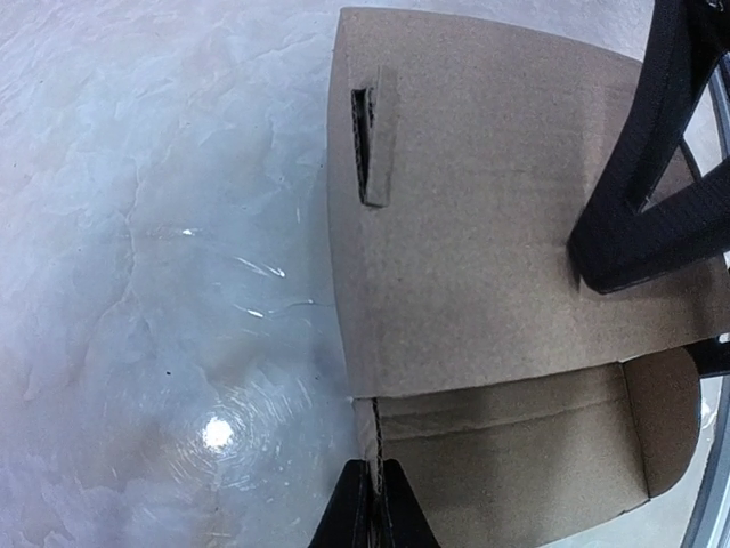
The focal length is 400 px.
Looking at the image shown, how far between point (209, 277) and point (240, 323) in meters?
0.020

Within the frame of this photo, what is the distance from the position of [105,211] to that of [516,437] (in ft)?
0.558

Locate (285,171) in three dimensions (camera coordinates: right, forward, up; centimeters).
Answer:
(-3.1, 14.9, 4.0)

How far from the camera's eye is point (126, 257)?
0.423ft

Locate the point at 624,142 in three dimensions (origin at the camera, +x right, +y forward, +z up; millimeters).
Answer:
(51, 65, 26)

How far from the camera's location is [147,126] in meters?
0.150

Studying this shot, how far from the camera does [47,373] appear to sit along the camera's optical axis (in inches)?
4.32

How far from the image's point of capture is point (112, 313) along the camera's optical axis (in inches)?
4.78

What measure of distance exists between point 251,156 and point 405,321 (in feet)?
0.363

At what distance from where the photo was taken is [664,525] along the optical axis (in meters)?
0.114

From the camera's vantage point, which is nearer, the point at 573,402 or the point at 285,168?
the point at 573,402

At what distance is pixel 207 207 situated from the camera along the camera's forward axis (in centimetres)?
14.0

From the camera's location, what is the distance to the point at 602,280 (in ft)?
0.221

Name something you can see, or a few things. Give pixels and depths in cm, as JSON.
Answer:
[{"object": "slit", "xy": [363, 139], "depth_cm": 8.0}]

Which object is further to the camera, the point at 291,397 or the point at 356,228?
the point at 291,397

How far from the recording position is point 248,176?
0.147 m

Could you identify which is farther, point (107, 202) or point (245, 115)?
point (245, 115)

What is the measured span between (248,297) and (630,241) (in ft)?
0.366
